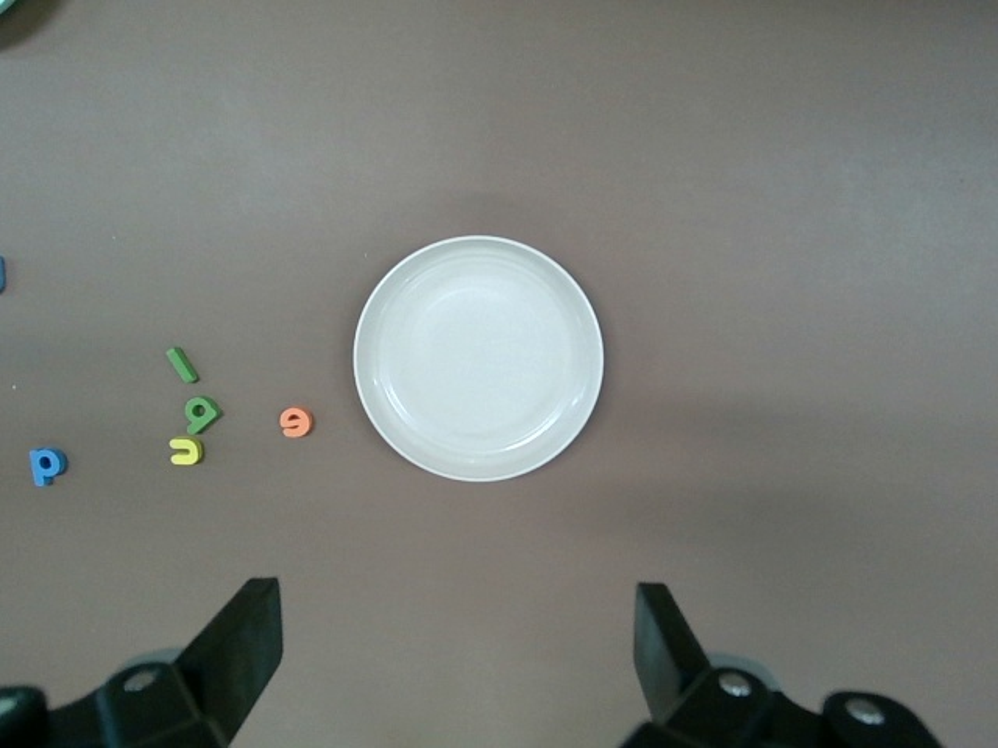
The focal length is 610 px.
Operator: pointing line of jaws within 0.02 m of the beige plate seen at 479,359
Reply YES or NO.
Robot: NO
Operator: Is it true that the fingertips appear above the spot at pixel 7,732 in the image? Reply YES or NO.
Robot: YES
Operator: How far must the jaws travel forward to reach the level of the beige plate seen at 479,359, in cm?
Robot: 34.2 cm
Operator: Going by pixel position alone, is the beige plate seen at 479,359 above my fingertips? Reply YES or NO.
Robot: YES
